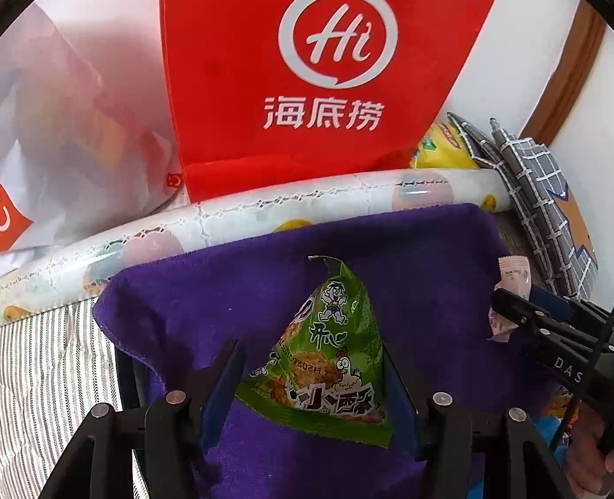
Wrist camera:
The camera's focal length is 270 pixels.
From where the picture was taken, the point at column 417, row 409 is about 6 centimetres away.
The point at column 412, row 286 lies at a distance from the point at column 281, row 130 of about 16 centimetres.
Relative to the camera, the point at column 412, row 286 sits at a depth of 21 centimetres.
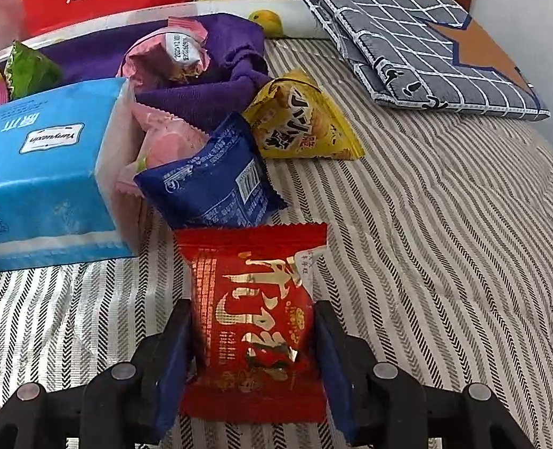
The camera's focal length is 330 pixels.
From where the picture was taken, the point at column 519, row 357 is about 11 centimetres away.
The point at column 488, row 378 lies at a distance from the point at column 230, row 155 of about 15 centimetres.
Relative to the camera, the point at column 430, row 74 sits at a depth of 25 centimetres.
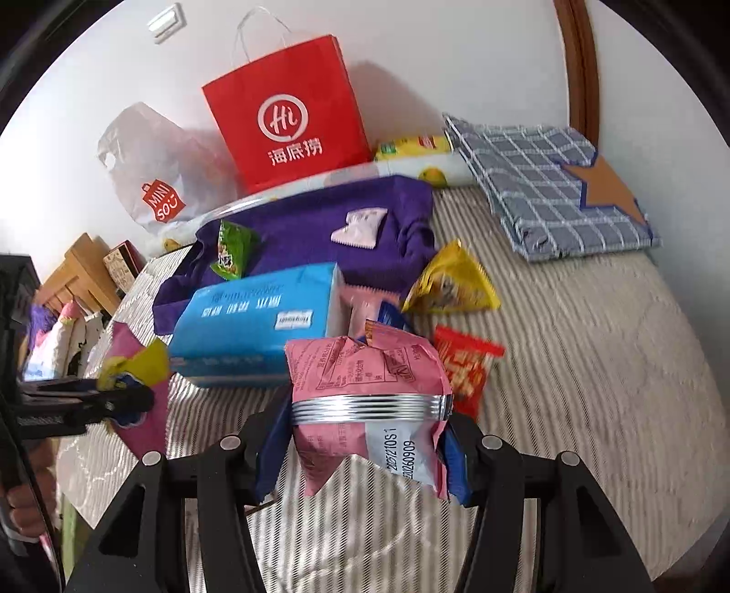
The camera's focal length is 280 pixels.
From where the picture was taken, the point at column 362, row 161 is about 40 centimetres away.
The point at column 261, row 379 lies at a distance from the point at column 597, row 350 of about 28 centimetres.
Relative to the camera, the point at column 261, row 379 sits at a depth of 21 centimetres.
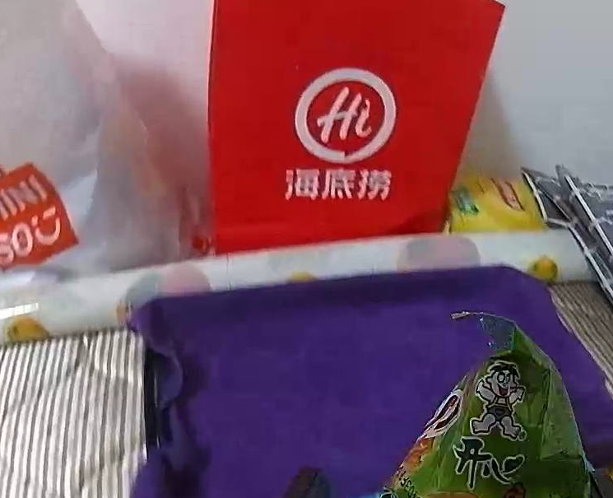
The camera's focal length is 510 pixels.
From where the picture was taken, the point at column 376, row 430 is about 33 centimetres away.
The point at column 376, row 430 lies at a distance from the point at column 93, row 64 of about 35 centimetres.
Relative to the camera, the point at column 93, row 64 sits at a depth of 35 centimetres.
